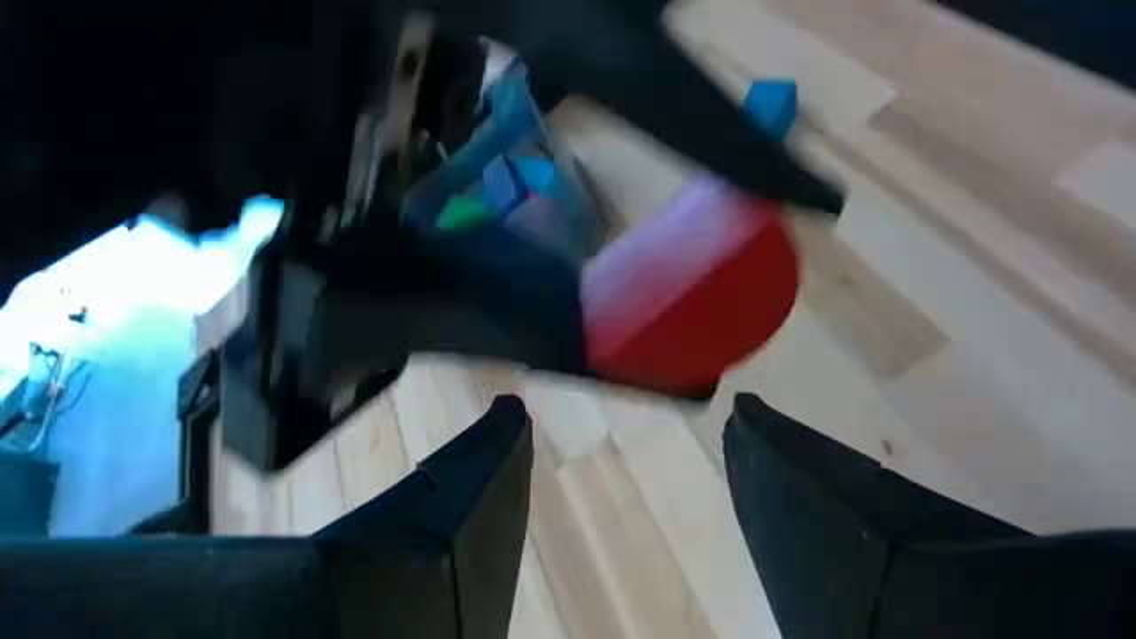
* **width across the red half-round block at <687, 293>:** 4.0 centimetres.
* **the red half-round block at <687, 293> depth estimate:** 9.4 centimetres.
